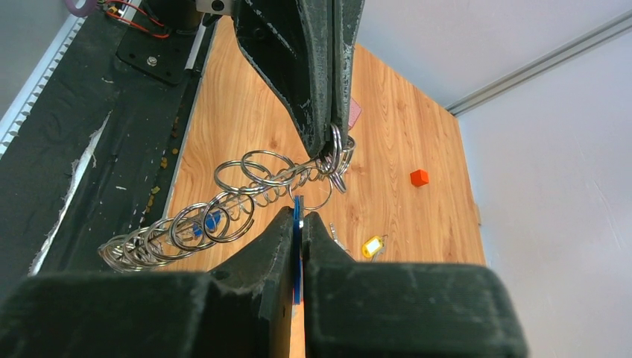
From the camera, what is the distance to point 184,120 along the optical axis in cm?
37.7

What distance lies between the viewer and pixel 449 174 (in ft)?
2.513

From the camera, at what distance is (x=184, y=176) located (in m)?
0.354

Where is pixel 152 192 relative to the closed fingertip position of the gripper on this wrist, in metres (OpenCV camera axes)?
(-0.161, -0.002, 0.182)

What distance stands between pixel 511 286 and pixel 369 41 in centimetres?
64.0

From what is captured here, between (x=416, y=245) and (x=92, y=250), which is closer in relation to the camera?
(x=92, y=250)

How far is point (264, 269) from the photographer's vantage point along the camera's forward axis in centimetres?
7.9

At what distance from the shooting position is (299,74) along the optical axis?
0.445ft

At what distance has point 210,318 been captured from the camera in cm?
3.7

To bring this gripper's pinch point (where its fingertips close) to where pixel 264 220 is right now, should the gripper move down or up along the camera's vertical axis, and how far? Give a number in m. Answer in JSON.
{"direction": "down", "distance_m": 0.036}

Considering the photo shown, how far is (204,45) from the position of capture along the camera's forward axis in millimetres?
426

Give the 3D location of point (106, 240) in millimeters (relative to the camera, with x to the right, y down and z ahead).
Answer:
(-187, 57, 287)

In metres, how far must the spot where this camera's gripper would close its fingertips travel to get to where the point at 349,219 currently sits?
0.357

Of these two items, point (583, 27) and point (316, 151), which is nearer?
point (316, 151)

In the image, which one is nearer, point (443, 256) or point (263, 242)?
point (263, 242)

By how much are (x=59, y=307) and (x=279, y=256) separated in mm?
60

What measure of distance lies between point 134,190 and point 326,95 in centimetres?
26.9

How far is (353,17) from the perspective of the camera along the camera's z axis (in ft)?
0.403

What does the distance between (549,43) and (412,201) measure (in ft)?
1.717

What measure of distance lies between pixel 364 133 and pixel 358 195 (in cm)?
13.7

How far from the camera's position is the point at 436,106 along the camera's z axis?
2.794 ft

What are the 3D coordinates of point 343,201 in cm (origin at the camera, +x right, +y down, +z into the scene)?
(4.9, 3.9, 50.2)

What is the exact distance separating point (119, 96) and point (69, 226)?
141 mm

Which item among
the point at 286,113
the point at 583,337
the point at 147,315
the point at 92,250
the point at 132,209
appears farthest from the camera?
the point at 583,337

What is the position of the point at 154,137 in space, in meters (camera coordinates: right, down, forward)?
(-0.172, -0.043, 0.346)

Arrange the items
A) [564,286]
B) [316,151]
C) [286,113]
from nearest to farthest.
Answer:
1. [316,151]
2. [286,113]
3. [564,286]

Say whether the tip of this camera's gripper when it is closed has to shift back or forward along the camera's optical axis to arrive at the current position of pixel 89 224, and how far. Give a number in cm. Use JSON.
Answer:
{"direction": "forward", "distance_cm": 13.4}
